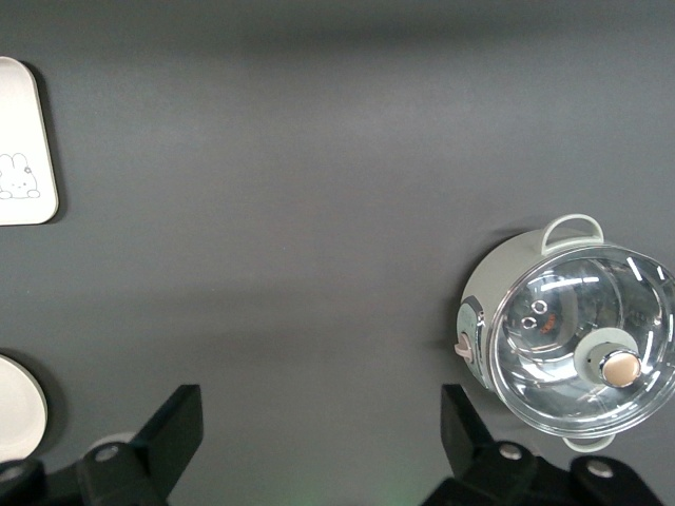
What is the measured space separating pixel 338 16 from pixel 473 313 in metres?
0.418

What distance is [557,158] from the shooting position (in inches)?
21.89

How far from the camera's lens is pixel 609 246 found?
463mm

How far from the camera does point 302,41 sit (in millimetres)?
528

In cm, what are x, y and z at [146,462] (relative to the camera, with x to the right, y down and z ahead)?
(-5.5, 5.9, 11.4)

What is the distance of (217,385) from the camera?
634 mm

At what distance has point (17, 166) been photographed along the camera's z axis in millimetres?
563

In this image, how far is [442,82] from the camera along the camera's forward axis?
21.14 inches

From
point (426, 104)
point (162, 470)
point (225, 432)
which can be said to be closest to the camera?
point (162, 470)

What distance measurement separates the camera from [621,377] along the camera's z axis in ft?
1.406

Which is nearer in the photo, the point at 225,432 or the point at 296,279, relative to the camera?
the point at 296,279

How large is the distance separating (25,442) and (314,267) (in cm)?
53.8

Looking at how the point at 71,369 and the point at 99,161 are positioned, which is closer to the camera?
the point at 99,161

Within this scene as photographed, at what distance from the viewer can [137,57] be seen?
53.5 cm

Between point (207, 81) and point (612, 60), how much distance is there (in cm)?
53.3

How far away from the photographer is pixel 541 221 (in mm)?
575

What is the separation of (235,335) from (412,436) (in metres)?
0.324

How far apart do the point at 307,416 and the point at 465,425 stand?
0.571 meters

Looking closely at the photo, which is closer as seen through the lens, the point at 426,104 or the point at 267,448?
the point at 426,104

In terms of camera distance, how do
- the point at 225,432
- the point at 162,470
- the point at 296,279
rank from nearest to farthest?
the point at 162,470, the point at 296,279, the point at 225,432

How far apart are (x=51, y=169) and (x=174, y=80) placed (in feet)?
0.709

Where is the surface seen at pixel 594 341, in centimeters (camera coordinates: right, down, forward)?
(28.3, 9.6, 45.0)

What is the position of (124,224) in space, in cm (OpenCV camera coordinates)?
(-30.8, -4.4, 58.1)
